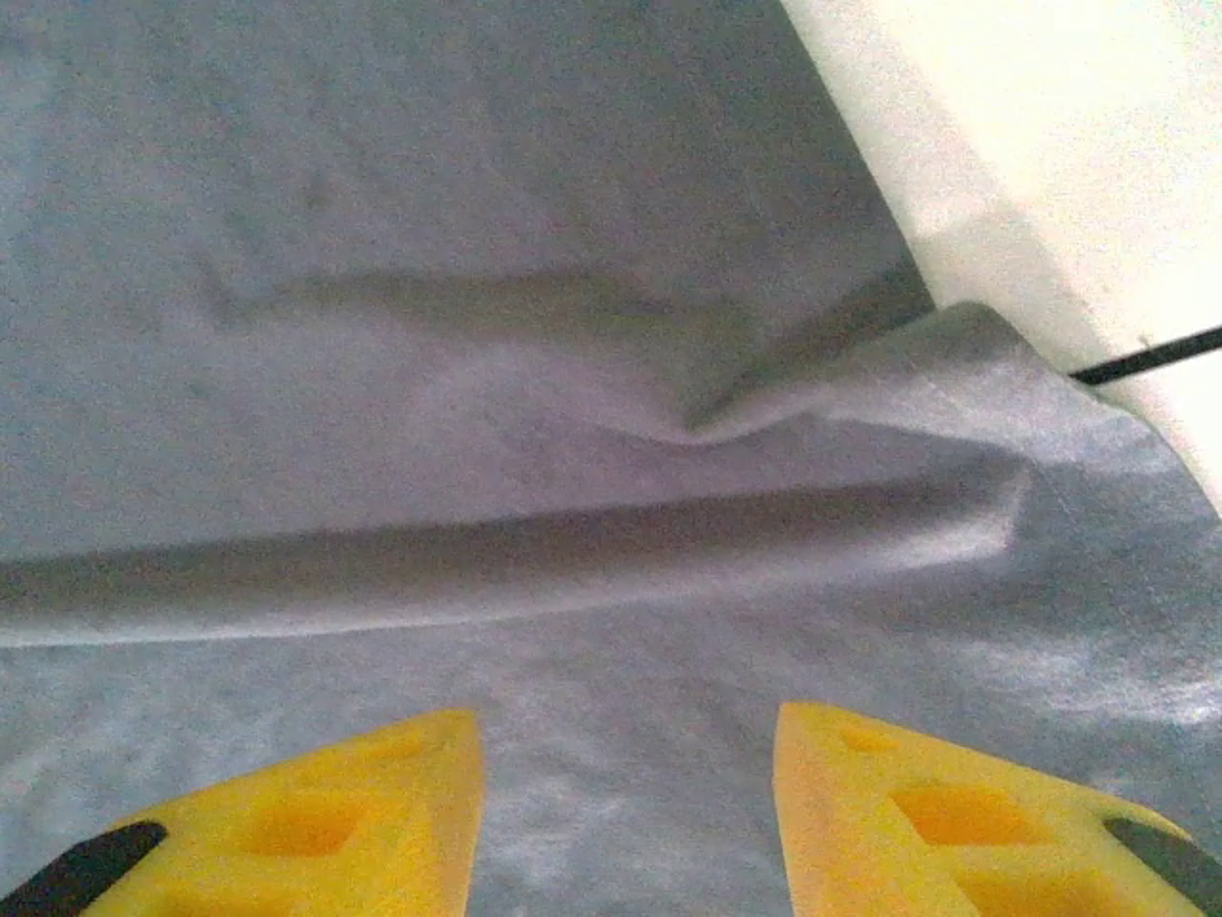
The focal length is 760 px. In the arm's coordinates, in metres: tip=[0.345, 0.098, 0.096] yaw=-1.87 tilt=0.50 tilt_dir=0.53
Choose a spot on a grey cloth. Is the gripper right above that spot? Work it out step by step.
Grey cloth: at (482, 354)
Where the gripper would land: (763, 572)
Gap right in the image ≈ -0.070 m
Gap up in the image ≈ 0.050 m
Image right, in the arm's axes = (cos(yaw), sin(yaw)) = (cos(-1.87), sin(-1.87)) = (-0.295, -0.956)
Image up, in the arm's axes = (-sin(yaw), cos(yaw)) = (0.956, -0.295)
Move = gap right · image right + gap up · image up = -0.070 · (-0.295, -0.956) + 0.050 · (0.956, -0.295) = (0.068, 0.052) m
New position = tip + move = (0.345, 0.098) + (0.068, 0.052) = (0.413, 0.150) m
Length of the move = √(0.068² + 0.052²) = 0.086 m
Lined up (within 0.02 m)? 0.086 ≥ 0.02, so no
